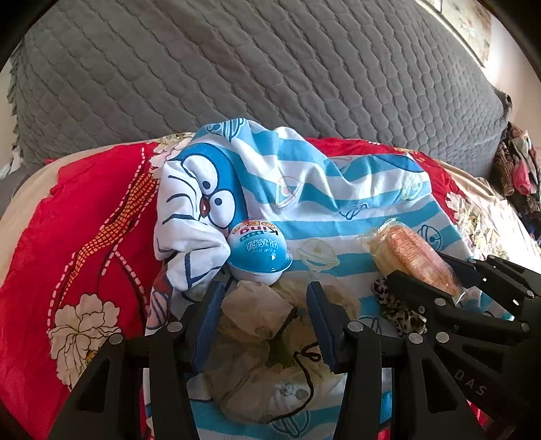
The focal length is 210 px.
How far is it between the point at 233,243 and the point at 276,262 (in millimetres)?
31

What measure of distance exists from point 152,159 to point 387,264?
0.306 meters

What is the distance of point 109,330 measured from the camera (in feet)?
0.375

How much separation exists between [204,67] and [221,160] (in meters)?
0.287

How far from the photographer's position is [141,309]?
13.3 centimetres

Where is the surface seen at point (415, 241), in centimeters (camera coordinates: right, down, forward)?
(11.5, 0.7, 13.3)

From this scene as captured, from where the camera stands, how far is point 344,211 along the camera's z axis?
20.9cm

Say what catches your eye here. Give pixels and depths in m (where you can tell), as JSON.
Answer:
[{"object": "grey quilted cover", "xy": [237, 68], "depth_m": 0.297}, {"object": "blue-and-white egg-shaped capsule", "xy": [259, 257], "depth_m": 0.131}, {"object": "crumpled cream pouch", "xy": [257, 311], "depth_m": 0.104}, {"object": "red flowered quilt", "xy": [85, 220]}, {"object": "clear snack packet", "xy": [409, 254]}, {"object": "blue-and-white striped cartoon cloth", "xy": [321, 190], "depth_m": 0.195}]

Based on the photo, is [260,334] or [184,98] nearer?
[260,334]

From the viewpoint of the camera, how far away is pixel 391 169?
18.6cm

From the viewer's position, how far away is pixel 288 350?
9.6 centimetres

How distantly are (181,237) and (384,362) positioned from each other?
0.396 feet

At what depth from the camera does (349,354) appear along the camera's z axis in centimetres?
6.5

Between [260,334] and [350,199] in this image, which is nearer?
[260,334]

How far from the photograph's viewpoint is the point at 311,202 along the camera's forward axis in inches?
8.03

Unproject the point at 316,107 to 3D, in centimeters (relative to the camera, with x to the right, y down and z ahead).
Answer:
(10.4, -26.4, 38.0)

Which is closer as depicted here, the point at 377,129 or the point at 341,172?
the point at 341,172

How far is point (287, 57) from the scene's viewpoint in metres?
0.298
